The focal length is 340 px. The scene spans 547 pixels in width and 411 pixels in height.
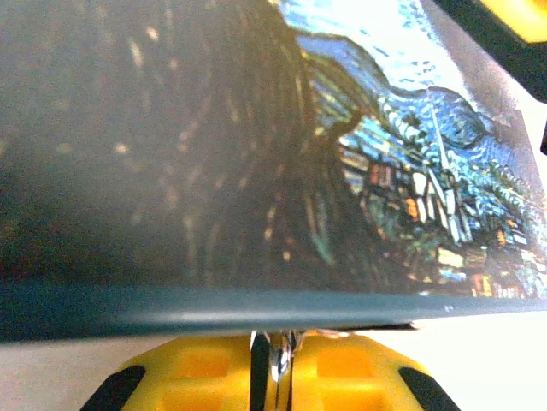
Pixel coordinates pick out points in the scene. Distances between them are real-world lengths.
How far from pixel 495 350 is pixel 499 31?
0.774ft

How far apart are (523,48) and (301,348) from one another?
2.95 inches

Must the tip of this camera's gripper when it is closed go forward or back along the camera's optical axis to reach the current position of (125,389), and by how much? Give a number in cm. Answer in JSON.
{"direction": "back", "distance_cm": 3.7}

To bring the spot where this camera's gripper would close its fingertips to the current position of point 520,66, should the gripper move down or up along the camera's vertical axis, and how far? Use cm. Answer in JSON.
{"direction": "up", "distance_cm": 6.3}

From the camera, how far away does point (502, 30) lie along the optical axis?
0.067m

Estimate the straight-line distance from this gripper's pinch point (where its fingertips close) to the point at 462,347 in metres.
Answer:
0.166

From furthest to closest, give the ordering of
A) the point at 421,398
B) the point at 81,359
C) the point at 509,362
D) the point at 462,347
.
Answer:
the point at 509,362 > the point at 462,347 > the point at 81,359 > the point at 421,398

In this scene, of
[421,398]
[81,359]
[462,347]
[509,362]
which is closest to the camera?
[421,398]

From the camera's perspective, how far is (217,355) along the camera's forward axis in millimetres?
70

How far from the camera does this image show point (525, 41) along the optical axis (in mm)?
65

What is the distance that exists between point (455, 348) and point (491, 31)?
0.607 feet

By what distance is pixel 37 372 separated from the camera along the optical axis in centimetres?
7.4

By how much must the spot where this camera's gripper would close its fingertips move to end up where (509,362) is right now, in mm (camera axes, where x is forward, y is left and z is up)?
(145, -173, -76)

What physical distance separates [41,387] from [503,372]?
0.895 feet

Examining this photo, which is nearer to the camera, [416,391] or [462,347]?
[416,391]

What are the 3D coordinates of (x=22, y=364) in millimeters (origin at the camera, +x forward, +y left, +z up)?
(73, 54, -34)

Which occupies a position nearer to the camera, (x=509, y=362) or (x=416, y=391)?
(x=416, y=391)

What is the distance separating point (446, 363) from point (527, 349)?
0.141m

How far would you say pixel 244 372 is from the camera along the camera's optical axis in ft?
0.203

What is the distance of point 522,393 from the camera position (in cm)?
23.8

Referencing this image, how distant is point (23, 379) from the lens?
0.073 m

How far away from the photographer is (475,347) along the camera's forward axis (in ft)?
0.692

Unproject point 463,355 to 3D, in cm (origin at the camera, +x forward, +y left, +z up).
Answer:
(19.9, -11.7, -8.8)

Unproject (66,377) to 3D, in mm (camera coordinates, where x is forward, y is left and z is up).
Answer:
(77, 47, -39)

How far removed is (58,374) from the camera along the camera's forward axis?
0.077m
